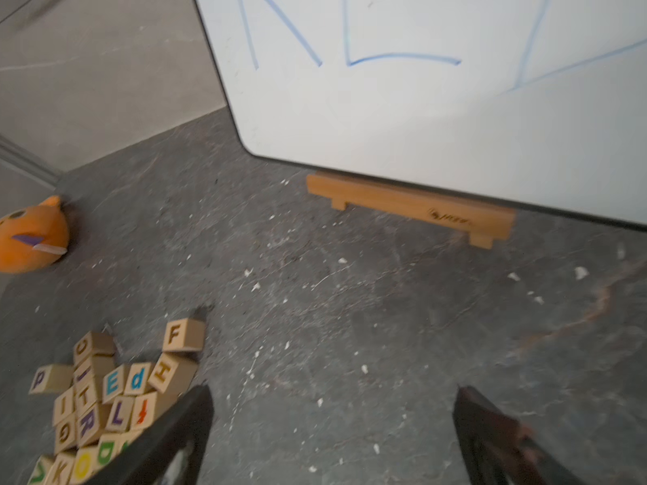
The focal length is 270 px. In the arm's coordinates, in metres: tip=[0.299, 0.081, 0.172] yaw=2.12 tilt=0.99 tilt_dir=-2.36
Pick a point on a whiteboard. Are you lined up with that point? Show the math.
Whiteboard: pixel (565, 105)
Where the gripper would land if it went straight down: (404, 398)
Gap right in the picture ≈ 0.123 m
Gap up in the picture ≈ 0.139 m
Picture right, in the arm's axes = (cos(yaw), sin(yaw)) = (cos(2.12), sin(2.12)) = (-0.522, 0.853)
Picture up, in the arm's axes = (-sin(yaw), cos(yaw)) = (-0.853, -0.522)
Move = gap right × picture right + gap up × picture up = 0.123 × (-0.522, 0.853) + 0.139 × (-0.853, -0.522) = (-0.183, 0.032) m
Goal = tip + move = (0.299, 0.081) + (-0.183, 0.032) = (0.116, 0.113) m
Length of the move = √((-0.183)² + 0.032²) = 0.186 m
Lined up (within 0.02 m)? 0.186 ≥ 0.02, so no
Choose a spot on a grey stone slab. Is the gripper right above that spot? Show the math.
Grey stone slab: pixel (608, 359)
Where the gripper would land if it went straight down: (404, 398)
Gap right in the picture ≈ 0.150 m
Gap up in the picture ≈ 0.024 m
Picture right, in the arm's axes = (cos(yaw), sin(yaw)) = (cos(2.12), sin(2.12)) = (-0.522, 0.853)
Picture up, in the arm's axes = (-sin(yaw), cos(yaw)) = (-0.853, -0.522)
Move = gap right × picture right + gap up × picture up = 0.150 × (-0.522, 0.853) + 0.024 × (-0.853, -0.522) = (-0.099, 0.115) m
Goal = tip + move = (0.299, 0.081) + (-0.099, 0.115) = (0.200, 0.196) m
Length of the move = √((-0.099)² + 0.115²) = 0.152 m
Lined up (within 0.02 m)? 0.152 ≥ 0.02, so no
